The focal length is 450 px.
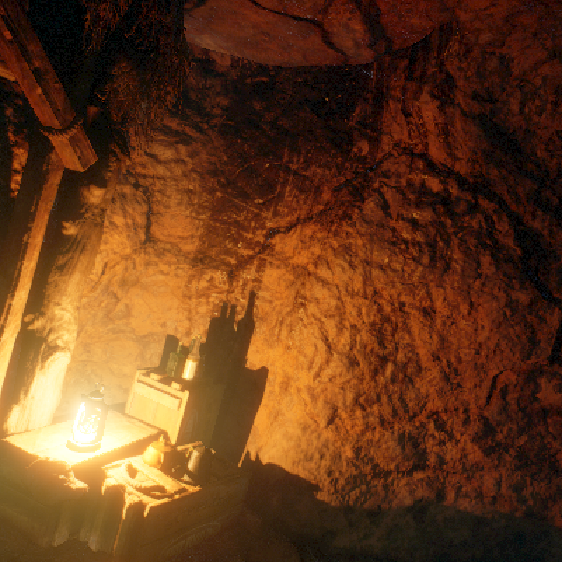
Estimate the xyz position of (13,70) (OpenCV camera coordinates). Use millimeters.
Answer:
(-1625, -1292, 3040)

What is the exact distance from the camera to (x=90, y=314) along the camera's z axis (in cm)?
513

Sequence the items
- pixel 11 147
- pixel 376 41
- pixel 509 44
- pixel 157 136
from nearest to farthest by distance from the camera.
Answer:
pixel 509 44 → pixel 11 147 → pixel 376 41 → pixel 157 136

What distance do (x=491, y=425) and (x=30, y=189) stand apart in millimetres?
4294

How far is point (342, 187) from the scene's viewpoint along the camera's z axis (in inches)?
182

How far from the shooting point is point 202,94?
5.41 meters

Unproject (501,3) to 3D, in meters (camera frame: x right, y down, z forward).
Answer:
(1.53, -1.92, 2.99)

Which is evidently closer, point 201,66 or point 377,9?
point 377,9

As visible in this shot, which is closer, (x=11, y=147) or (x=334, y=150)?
(x=11, y=147)

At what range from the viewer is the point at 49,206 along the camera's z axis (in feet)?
11.6

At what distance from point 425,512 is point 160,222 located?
414 centimetres

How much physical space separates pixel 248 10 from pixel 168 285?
9.62 feet

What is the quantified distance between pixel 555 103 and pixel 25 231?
428 cm

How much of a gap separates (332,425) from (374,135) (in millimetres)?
2874

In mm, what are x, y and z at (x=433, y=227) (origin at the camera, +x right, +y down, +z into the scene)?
(1412, -481, 3975)

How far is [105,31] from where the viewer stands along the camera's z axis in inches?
138

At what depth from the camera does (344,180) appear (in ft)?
15.2

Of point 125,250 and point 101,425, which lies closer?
point 101,425

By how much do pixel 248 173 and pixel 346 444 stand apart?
3145 millimetres

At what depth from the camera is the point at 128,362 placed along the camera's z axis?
5.53m

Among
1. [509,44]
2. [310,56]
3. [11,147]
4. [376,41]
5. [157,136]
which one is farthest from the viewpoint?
[157,136]

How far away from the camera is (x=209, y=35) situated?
4942 mm

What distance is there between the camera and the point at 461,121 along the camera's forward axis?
12.2 feet
